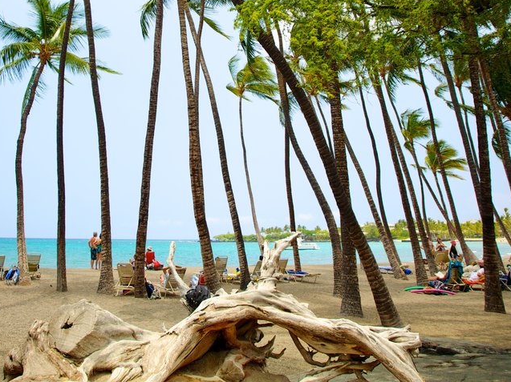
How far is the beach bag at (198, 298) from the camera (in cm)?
502.5
